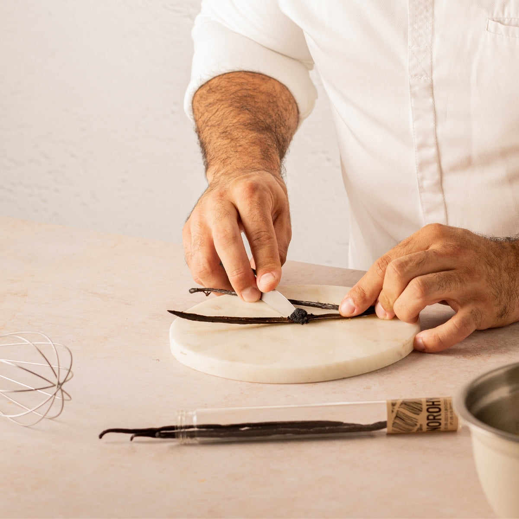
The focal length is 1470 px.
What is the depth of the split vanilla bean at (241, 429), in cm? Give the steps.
Opposite edges: (98, 436), (386, 425)
True span ≈ 21.4 cm
Span in pixels = √((386 - 98)² + (436 - 425)²) = 288 px
Depth = focal length · true span / span in pixels = 1470 · 21.4 / 288 = 109.2 cm
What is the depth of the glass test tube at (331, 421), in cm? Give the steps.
Opposite edges: (177, 425), (455, 414)
True span ≈ 20.7 cm
Span in pixels = √((455 - 177)² + (425 - 414)²) = 278 px
Depth = focal length · true span / span in pixels = 1470 · 20.7 / 278 = 109.5 cm
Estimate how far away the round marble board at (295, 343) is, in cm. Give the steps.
Opposite edges: (169, 330), (419, 330)
True span ≈ 20.3 cm
Span in pixels = 419 - 169 = 250 px
Depth = focal length · true span / span in pixels = 1470 · 20.3 / 250 = 119.4 cm
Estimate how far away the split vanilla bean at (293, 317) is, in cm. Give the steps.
Opposite edges: (190, 293), (374, 307)
True span ≈ 15.4 cm
Span in pixels = √((374 - 190)² + (307 - 293)²) = 185 px
Depth = focal length · true span / span in pixels = 1470 · 15.4 / 185 = 122.4 cm
